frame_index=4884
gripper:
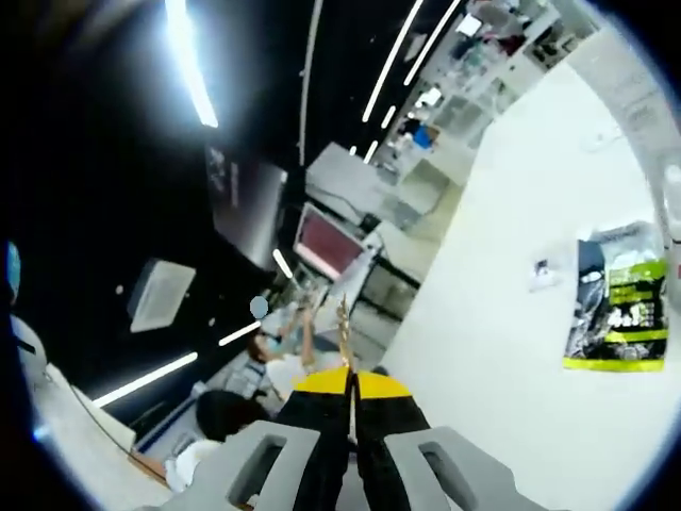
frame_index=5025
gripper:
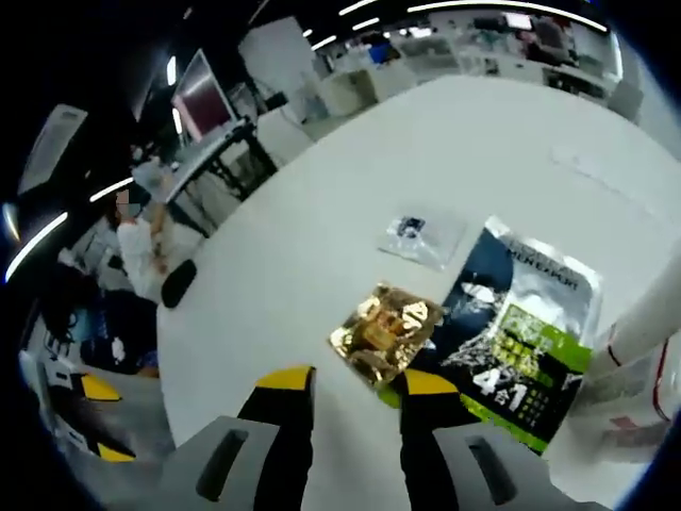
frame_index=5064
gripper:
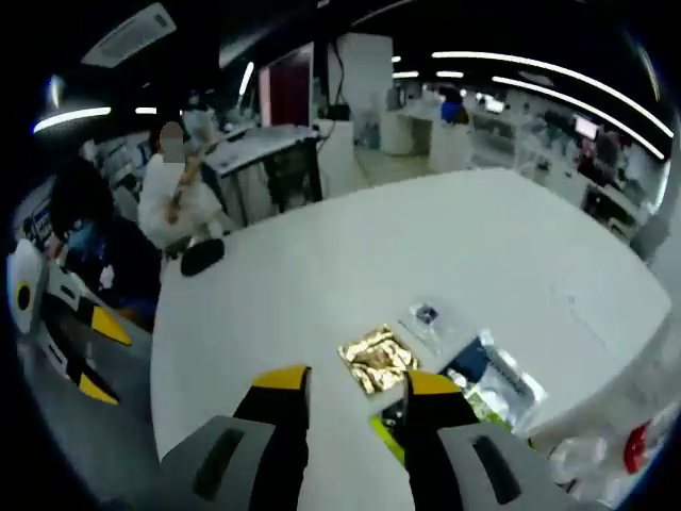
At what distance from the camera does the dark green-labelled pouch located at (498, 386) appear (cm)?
16.5 cm
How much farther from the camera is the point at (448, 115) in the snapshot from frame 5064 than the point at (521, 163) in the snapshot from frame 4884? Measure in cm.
168.3 cm
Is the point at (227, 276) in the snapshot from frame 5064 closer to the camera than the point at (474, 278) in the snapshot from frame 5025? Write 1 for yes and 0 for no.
0
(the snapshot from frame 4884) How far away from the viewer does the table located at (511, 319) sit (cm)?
22.8 cm
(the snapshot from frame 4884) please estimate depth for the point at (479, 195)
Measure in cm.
50.8 cm
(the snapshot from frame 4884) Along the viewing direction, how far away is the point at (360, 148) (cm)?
491.2 cm
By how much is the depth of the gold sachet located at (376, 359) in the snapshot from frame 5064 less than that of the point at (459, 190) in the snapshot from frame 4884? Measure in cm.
254.4 cm
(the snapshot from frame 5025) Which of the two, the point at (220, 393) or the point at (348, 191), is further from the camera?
the point at (348, 191)
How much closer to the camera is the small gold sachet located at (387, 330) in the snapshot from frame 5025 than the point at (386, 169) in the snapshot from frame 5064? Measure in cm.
251.9 cm
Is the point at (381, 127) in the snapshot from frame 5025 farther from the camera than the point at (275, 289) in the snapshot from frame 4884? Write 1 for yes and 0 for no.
0
